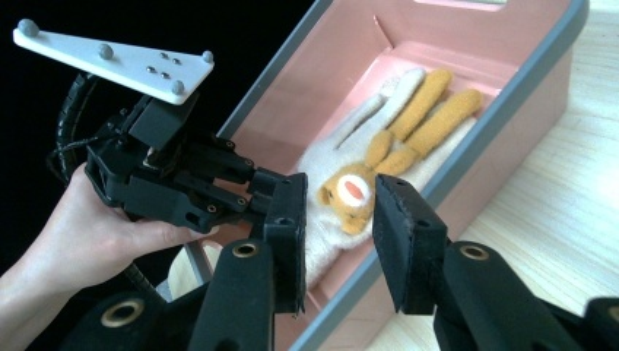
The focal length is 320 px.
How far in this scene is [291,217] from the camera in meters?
0.075

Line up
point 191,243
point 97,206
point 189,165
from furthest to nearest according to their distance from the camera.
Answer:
point 191,243, point 189,165, point 97,206

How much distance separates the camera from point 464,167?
14.5 cm

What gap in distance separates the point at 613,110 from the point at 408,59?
0.515 ft

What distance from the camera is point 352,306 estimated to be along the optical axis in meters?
0.153

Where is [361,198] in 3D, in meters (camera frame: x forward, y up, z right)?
(0.210, -0.015, 0.034)

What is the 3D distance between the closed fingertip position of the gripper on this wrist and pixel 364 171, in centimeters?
11.4

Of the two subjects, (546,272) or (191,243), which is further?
(191,243)

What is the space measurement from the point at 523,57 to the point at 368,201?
145mm

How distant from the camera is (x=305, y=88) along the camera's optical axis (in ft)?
0.982

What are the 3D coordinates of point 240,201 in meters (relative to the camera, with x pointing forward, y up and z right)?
(0.207, -0.017, -0.045)

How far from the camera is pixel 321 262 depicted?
0.225m

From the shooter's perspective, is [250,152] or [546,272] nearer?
[546,272]

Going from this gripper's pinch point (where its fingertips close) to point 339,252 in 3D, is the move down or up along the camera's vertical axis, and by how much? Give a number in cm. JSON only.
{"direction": "down", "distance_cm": 4.8}

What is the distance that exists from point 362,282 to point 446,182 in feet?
0.197

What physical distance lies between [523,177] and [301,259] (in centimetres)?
18.9

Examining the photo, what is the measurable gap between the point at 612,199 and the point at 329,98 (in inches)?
8.88

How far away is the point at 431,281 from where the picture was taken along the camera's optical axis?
73 millimetres

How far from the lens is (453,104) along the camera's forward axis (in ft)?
0.730

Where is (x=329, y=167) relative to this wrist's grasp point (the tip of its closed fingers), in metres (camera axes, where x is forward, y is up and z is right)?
(0.131, 0.013, 0.007)

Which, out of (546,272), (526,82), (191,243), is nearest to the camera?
(526,82)

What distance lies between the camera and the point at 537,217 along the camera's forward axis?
0.188 meters

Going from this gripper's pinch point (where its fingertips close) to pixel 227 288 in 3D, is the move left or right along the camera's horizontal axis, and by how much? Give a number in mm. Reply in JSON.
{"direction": "left", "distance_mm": 24}

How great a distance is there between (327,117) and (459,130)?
0.143 m

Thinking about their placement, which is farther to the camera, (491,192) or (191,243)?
(191,243)

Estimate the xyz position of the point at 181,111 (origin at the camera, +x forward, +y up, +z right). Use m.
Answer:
(0.180, 0.036, -0.072)

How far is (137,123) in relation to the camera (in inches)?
6.92
